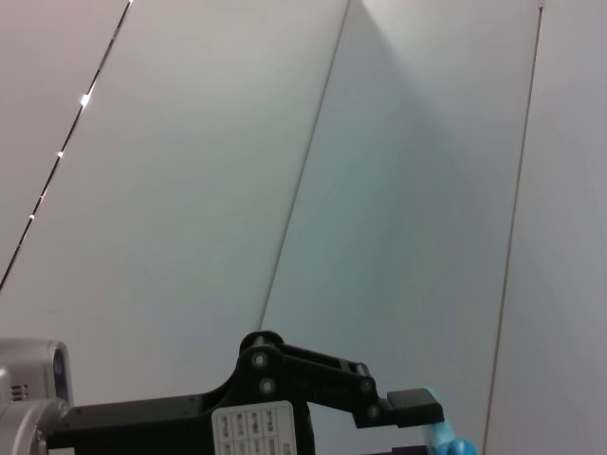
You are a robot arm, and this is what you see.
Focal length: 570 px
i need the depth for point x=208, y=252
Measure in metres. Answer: 0.88 metres
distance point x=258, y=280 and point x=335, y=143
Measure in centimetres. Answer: 26 centimetres
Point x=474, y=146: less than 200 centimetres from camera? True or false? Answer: true
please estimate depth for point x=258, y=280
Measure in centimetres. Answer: 92 centimetres
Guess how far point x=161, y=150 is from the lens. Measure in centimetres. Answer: 86 centimetres
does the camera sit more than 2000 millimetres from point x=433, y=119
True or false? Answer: false
